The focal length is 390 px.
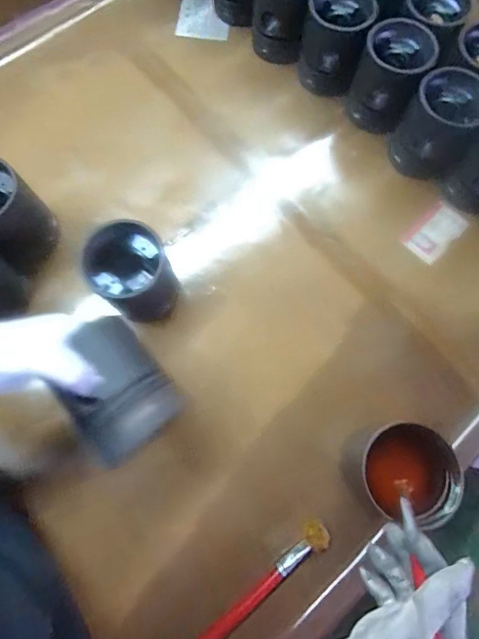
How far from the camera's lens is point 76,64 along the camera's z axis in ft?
2.018

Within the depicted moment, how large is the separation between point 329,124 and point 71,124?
409mm

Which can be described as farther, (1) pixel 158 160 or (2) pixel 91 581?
(1) pixel 158 160

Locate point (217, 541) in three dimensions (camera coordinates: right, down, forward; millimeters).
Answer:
(-24, 249, 452)

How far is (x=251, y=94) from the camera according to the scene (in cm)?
62.3

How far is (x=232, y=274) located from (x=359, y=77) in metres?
0.338

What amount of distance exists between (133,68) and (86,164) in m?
0.182

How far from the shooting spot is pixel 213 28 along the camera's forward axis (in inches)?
25.94

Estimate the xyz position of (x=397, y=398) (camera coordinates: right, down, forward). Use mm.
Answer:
(214, 106, 532)

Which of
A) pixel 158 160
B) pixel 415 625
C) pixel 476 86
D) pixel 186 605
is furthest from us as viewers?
pixel 158 160

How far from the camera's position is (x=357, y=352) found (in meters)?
0.570

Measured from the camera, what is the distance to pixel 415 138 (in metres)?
0.537

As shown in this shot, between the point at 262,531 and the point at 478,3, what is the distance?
907 millimetres

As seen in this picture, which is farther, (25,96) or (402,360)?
(25,96)

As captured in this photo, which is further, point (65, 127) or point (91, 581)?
point (65, 127)

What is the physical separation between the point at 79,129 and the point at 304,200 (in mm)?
376

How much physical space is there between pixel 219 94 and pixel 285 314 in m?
0.381

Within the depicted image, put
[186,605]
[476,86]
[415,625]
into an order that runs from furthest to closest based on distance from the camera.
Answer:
1. [476,86]
2. [186,605]
3. [415,625]

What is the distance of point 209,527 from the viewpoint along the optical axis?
0.457 meters

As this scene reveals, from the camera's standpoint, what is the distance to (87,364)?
327 millimetres

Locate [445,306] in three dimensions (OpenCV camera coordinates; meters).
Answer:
(0.306, -0.020, 0.578)

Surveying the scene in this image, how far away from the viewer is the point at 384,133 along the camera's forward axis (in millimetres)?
578

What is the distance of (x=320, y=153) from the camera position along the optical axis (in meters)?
0.590
